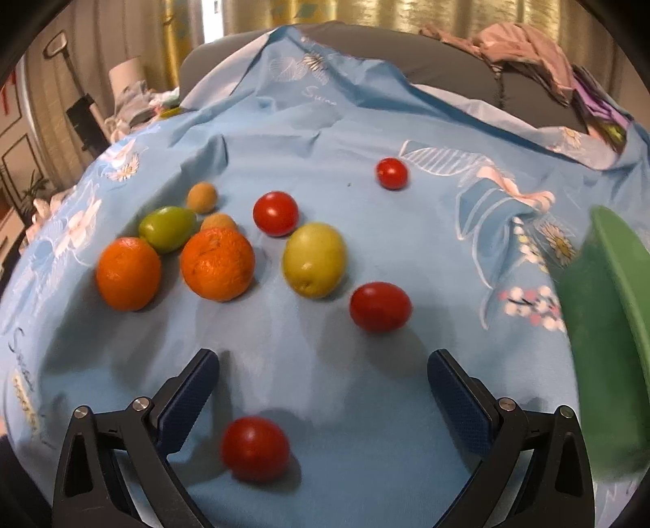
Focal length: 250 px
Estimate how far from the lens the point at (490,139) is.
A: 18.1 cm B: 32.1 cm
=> B
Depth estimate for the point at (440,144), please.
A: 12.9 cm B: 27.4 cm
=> B
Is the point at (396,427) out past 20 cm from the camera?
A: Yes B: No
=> B
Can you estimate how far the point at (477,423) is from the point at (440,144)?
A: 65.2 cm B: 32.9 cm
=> B
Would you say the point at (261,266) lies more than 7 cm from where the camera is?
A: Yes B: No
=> A
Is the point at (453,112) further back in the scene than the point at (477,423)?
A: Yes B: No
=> A
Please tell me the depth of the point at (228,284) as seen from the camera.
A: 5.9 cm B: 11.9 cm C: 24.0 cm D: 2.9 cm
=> B
